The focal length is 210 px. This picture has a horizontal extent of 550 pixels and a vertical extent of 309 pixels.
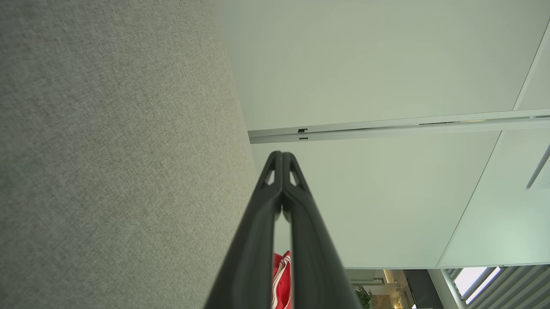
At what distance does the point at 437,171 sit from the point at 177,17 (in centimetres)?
100.6

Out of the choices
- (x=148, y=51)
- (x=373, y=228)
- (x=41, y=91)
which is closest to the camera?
(x=41, y=91)

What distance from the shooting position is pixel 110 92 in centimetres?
14.3

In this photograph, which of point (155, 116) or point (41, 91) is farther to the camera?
point (155, 116)

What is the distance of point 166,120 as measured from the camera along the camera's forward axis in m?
0.197

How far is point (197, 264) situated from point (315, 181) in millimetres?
729

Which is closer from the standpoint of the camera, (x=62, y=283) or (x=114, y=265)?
(x=62, y=283)

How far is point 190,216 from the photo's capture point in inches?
8.94

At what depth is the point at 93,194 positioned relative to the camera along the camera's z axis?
5.19 inches

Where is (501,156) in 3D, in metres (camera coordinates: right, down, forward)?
(0.877, 0.024, 0.765)

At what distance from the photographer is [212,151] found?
0.920ft

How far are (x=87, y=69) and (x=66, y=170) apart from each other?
6.4cm

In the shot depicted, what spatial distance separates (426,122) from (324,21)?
496 millimetres

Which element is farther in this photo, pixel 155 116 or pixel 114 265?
pixel 155 116

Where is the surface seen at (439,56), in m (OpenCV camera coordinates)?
(0.499, -0.282, 0.610)

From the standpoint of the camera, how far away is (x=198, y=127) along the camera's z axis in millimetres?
249

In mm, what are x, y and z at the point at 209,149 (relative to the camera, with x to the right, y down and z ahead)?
(-83, 1, 274)

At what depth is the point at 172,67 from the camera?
209 mm

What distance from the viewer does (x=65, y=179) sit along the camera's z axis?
0.116 m

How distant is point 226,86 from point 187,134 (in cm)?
15.2

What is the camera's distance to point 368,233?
1.067 m

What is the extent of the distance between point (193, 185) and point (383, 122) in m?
0.708

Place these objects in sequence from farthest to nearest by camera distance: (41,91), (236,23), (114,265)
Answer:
1. (236,23)
2. (114,265)
3. (41,91)
